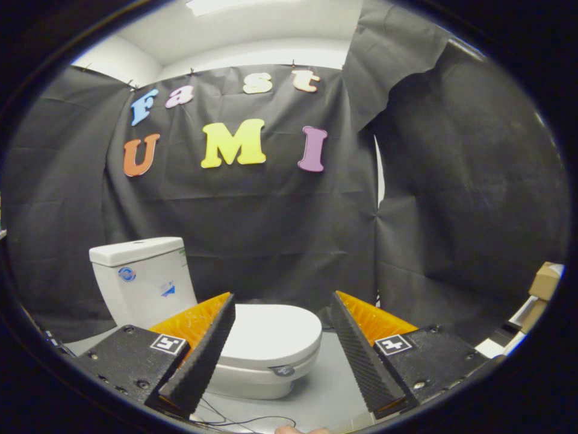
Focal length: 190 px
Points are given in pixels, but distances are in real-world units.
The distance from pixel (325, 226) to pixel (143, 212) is 47 inches.
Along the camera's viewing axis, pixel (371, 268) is 41 inches out.
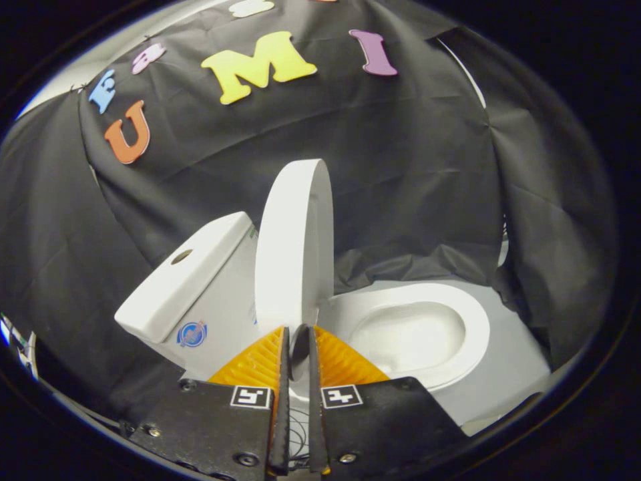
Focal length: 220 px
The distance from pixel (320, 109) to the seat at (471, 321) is 36 inches.
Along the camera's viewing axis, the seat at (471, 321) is 13 inches out.
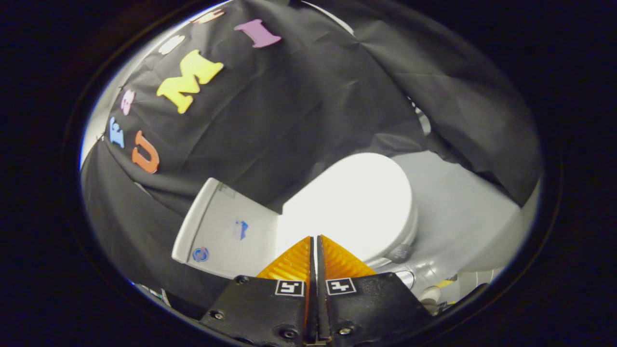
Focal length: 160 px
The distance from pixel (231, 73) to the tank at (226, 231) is 35 inches.
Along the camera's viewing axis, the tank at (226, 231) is 15 inches out.
